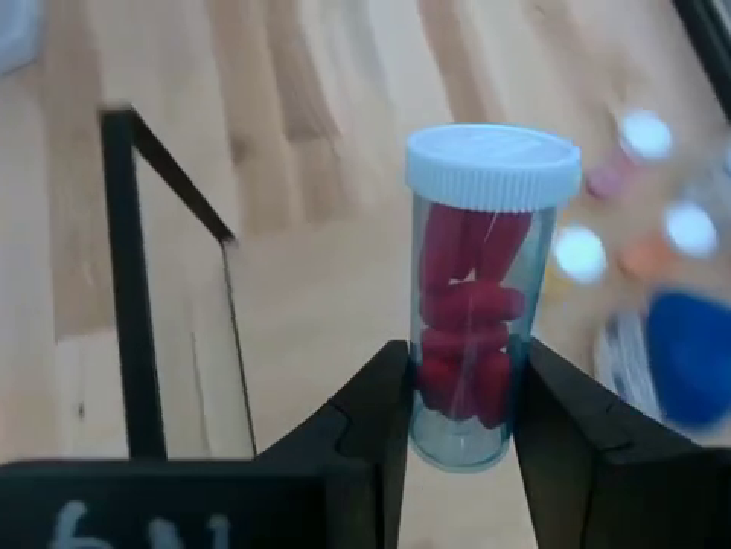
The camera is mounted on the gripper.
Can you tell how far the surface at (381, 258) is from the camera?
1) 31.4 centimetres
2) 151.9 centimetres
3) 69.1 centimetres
1
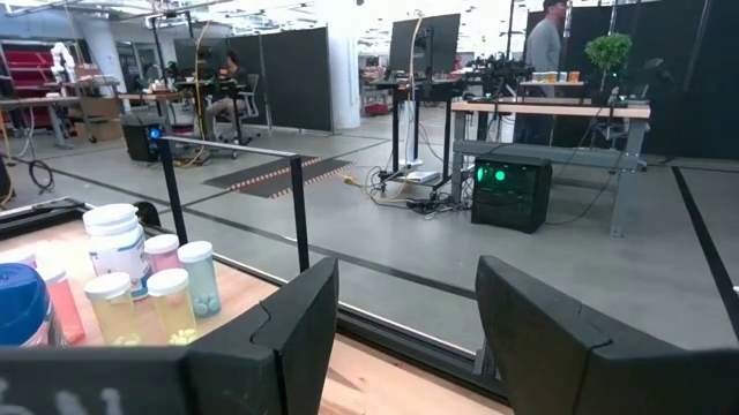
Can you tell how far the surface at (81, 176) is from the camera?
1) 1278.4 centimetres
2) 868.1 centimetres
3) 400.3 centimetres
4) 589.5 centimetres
3
